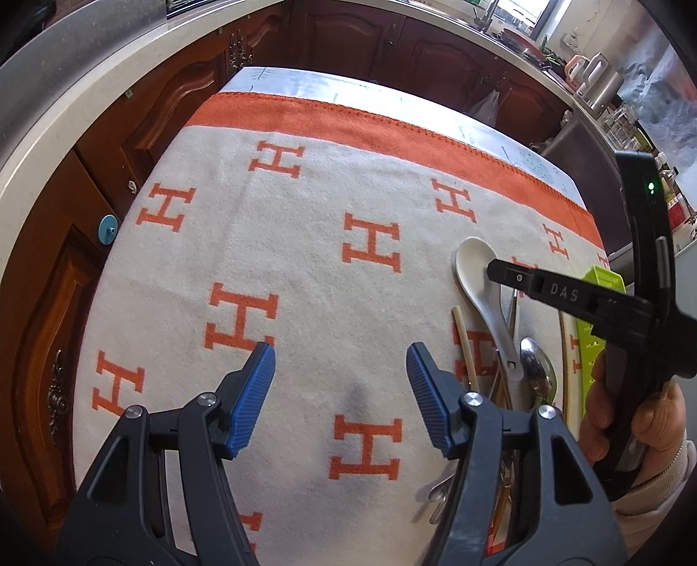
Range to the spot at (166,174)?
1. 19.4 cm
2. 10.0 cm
1

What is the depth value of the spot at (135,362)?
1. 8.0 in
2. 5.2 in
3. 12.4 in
2

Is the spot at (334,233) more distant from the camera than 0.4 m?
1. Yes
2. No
2

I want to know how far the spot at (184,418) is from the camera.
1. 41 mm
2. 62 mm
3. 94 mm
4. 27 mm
2

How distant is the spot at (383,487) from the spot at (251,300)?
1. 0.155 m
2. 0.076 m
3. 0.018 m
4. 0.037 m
1

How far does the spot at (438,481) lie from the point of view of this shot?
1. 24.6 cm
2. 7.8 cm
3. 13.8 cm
3

